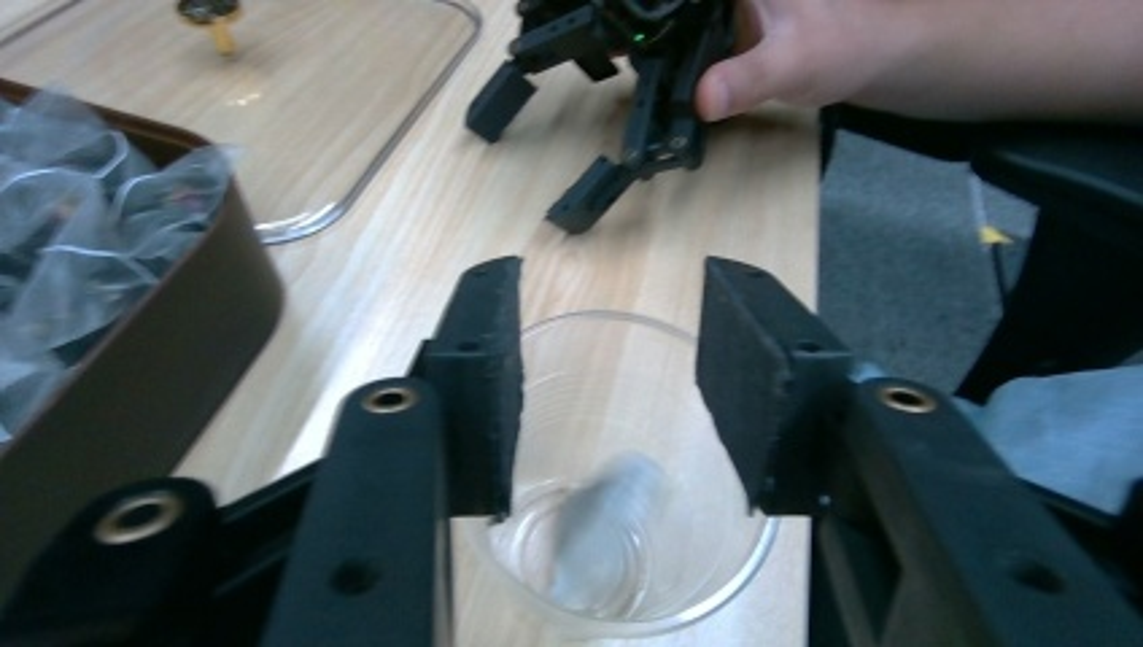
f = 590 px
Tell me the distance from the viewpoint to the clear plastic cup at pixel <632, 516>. 20.7 cm
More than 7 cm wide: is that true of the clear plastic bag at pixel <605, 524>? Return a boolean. false
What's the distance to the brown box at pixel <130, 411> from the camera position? 17.6 cm
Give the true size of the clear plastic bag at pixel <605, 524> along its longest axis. 5.5 cm
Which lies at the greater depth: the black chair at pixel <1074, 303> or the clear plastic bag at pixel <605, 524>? the black chair
